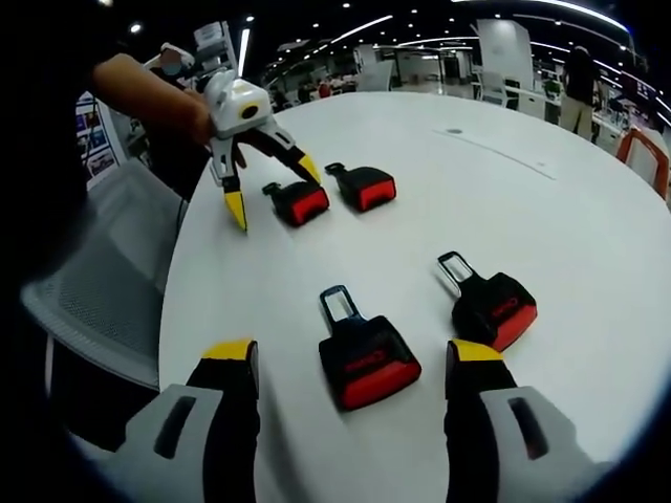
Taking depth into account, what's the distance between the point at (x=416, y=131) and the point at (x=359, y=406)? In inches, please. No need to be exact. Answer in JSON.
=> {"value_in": 20}
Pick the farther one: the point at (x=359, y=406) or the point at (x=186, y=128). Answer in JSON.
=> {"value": "point at (x=186, y=128)"}
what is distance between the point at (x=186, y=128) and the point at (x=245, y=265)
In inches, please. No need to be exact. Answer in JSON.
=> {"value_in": 9}
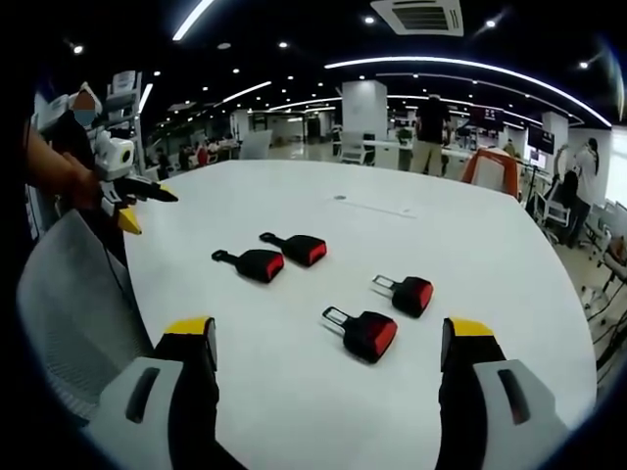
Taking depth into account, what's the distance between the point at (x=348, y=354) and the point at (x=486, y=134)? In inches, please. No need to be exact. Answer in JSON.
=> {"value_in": 181}
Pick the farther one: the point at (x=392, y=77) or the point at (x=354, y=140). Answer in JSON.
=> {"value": "point at (x=392, y=77)"}
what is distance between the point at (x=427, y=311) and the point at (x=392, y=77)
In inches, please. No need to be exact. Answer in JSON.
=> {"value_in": 222}
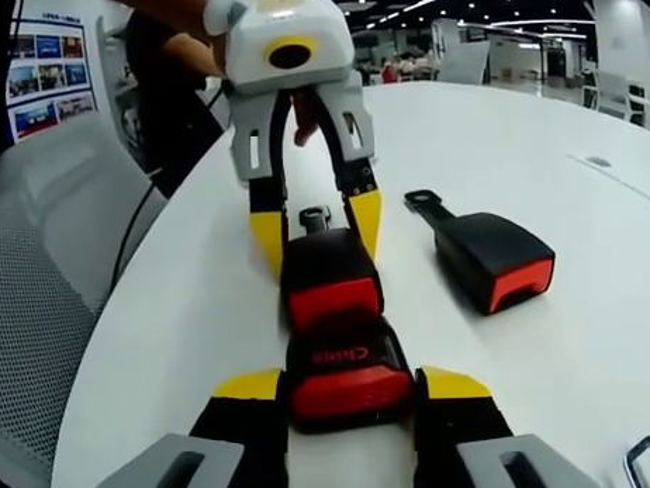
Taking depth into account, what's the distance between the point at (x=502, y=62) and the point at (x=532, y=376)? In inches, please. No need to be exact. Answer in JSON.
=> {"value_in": 250}
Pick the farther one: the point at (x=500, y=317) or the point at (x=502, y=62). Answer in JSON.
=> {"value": "point at (x=502, y=62)"}
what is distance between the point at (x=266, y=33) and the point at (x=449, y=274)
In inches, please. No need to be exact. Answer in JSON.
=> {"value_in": 7}
